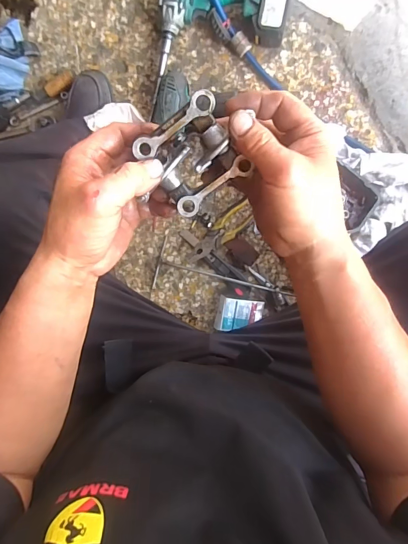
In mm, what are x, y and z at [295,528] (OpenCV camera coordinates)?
(51, 144, 214)

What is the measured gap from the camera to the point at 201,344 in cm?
45.4

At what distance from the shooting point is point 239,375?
38.6cm

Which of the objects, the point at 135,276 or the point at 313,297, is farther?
the point at 135,276

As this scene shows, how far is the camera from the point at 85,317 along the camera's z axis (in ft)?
1.09

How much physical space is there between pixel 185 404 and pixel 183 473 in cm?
6.3

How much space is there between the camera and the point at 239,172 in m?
0.30

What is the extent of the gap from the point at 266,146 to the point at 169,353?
0.26 m

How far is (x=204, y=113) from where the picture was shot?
0.911 ft

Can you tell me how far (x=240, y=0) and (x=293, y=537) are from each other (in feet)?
2.66

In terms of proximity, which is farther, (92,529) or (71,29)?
(71,29)

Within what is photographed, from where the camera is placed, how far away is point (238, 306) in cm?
79.0

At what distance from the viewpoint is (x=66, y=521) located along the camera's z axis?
0.21 meters

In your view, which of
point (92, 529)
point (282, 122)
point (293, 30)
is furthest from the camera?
point (293, 30)

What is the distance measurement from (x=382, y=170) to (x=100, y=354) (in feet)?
2.00

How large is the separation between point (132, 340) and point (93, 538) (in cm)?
22.4

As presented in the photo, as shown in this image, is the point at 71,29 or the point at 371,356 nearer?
the point at 371,356

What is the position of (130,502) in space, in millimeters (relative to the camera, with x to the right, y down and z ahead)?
(-46, 144, 239)

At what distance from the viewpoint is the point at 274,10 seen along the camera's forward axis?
67.9 cm

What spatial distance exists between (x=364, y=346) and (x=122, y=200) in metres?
0.21

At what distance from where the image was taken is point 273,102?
28.5cm

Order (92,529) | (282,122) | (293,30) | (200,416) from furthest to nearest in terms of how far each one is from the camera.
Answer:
(293,30) > (200,416) > (282,122) > (92,529)

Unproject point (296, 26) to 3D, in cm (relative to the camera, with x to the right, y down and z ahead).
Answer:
(17.9, -47.4, 73.9)
